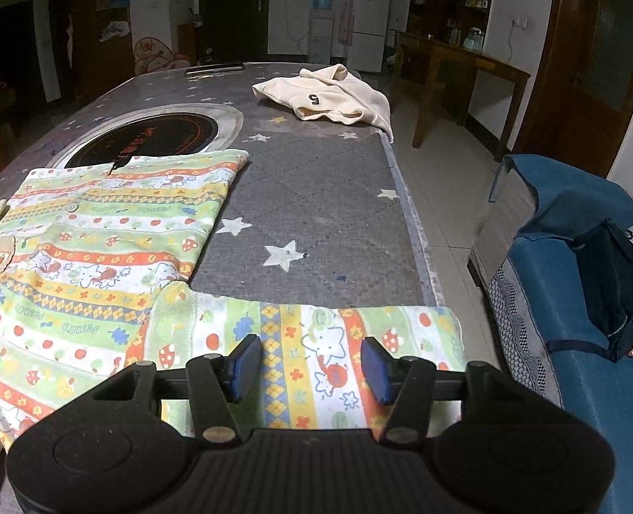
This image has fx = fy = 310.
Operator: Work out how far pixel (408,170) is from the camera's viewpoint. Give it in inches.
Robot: 67.4 in
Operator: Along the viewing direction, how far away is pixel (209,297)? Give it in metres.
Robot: 0.171 m
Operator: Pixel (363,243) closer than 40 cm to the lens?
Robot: yes
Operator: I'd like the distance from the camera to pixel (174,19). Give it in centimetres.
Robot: 278.4 cm
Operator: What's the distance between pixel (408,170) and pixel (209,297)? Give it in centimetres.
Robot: 173.4 cm
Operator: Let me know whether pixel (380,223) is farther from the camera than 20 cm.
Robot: yes
